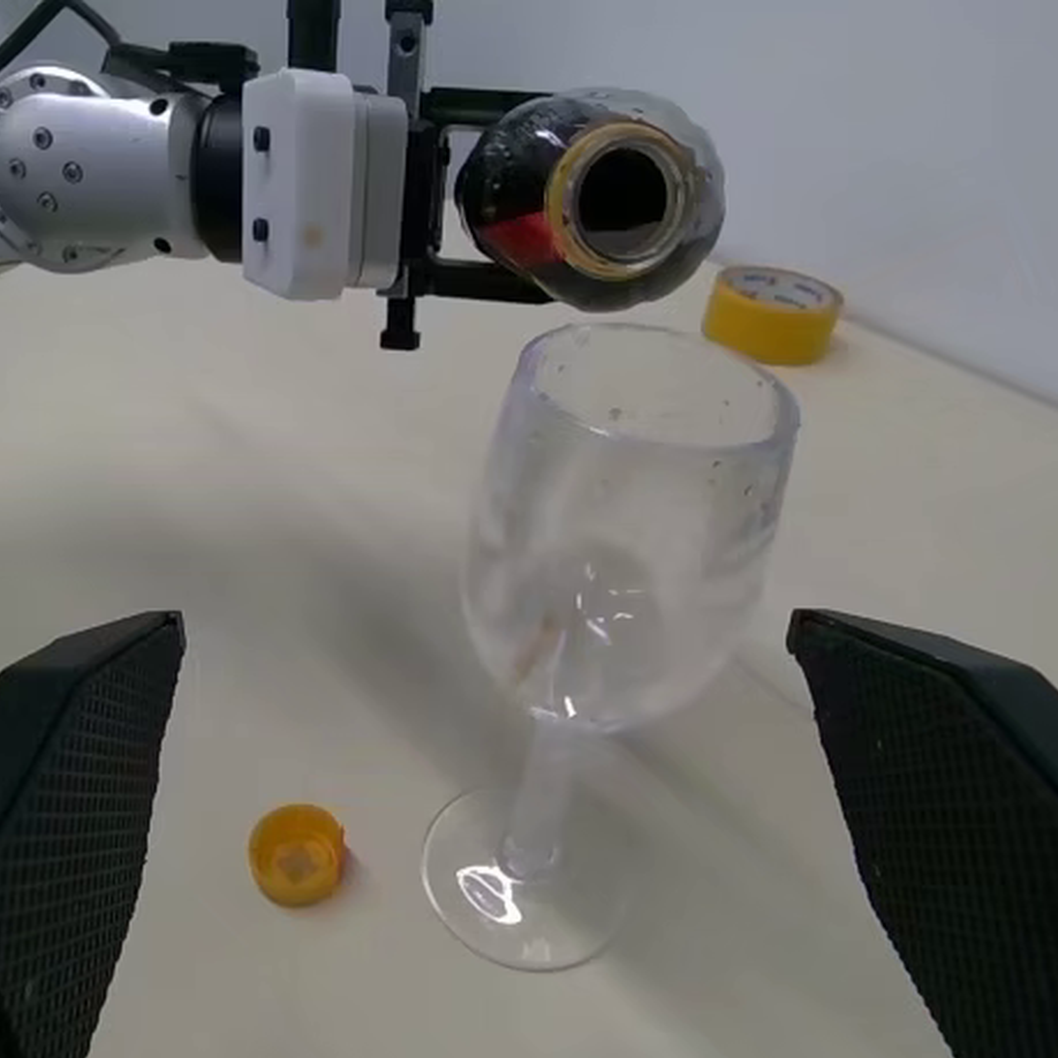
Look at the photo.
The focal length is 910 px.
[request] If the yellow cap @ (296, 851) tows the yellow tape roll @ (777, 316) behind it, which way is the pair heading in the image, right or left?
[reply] Left
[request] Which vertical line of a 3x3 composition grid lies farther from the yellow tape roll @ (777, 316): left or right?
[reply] Left
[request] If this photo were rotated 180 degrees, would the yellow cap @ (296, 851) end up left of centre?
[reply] No
